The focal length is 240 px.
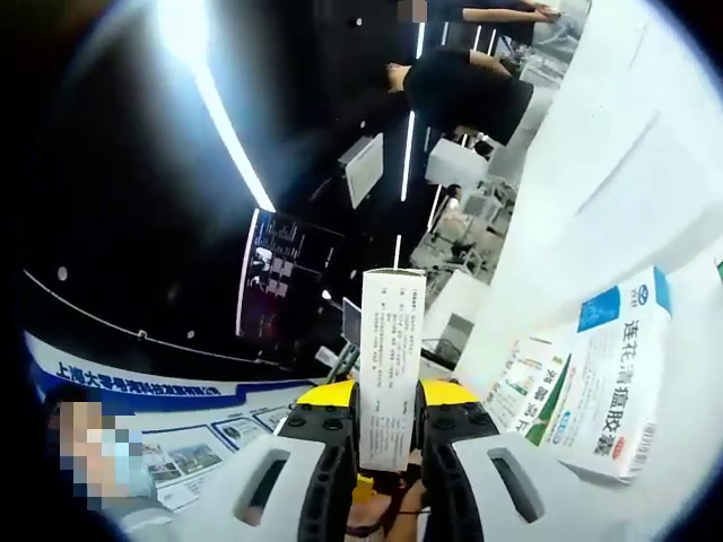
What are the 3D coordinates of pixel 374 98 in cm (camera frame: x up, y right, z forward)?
(267.4, -16.7, 291.1)

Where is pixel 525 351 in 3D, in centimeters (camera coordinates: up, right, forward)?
(-6.9, 12.6, 18.1)

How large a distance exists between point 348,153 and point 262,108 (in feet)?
5.474

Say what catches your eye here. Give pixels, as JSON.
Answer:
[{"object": "table", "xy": [633, 171]}, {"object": "blue-and-white box", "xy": [618, 379]}]

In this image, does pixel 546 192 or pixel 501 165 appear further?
pixel 501 165

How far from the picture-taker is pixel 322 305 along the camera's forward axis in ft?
3.098

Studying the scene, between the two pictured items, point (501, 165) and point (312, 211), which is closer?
point (501, 165)

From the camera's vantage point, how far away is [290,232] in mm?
814

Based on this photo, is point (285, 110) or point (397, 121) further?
point (397, 121)

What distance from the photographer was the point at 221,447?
43.86 inches

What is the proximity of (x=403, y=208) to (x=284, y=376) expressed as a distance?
4.190 meters

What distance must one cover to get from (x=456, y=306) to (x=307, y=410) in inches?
81.54

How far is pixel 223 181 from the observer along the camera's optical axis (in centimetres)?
173.2

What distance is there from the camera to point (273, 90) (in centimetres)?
166.6

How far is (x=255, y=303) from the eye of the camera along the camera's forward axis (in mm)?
889

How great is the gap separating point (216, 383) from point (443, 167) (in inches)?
193.90

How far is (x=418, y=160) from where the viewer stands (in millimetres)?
4555

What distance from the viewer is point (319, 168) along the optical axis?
9.610 ft
